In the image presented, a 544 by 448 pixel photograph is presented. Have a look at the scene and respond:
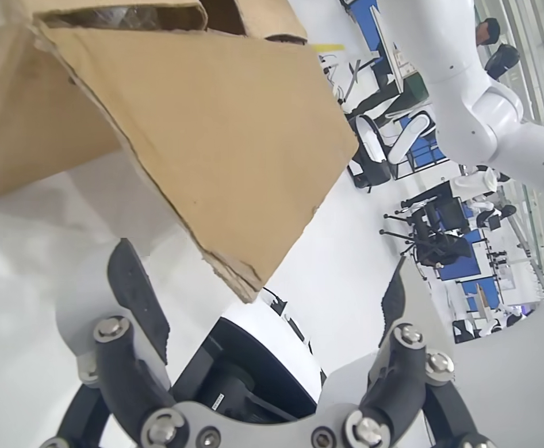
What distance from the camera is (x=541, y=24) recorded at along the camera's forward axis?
4.571 m

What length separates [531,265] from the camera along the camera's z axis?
445.7cm

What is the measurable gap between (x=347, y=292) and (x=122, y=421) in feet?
7.091

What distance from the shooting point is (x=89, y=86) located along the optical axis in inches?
3.85

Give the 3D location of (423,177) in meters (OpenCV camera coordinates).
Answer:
(2.674, -0.820, 4.943)

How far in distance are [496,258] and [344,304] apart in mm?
4242

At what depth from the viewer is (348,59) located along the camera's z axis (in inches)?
155.34

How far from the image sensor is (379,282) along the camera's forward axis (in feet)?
8.411

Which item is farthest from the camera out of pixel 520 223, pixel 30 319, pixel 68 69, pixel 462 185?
pixel 520 223

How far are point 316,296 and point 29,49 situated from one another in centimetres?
179.9

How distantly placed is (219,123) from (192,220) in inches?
2.42

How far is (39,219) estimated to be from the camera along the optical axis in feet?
0.663

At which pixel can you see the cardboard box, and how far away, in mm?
(2,133), 138 mm

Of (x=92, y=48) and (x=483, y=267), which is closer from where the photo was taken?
(x=92, y=48)

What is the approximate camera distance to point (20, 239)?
188 mm

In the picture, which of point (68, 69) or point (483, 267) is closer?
point (68, 69)

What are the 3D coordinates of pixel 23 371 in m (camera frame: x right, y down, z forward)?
(-0.168, 0.098, 0.165)

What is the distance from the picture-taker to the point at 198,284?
0.299 meters
